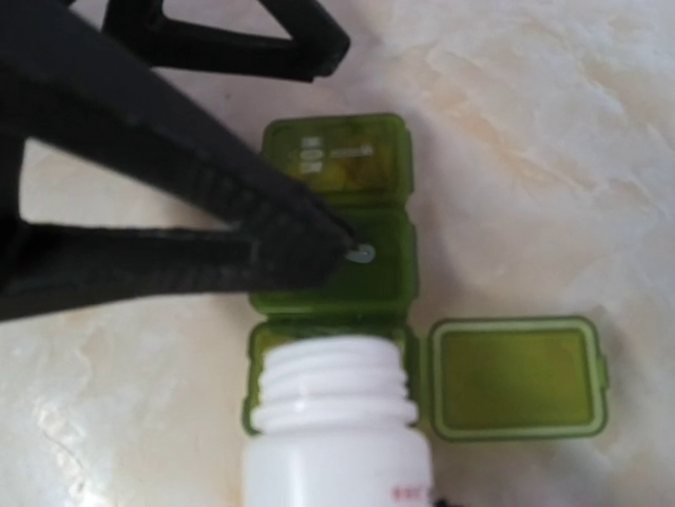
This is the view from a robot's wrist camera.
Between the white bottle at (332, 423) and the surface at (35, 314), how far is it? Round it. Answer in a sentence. I'd say 2 in.
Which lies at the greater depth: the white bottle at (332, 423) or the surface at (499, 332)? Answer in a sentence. The surface at (499, 332) is farther.
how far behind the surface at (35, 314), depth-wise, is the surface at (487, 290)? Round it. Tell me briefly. About 2 in.
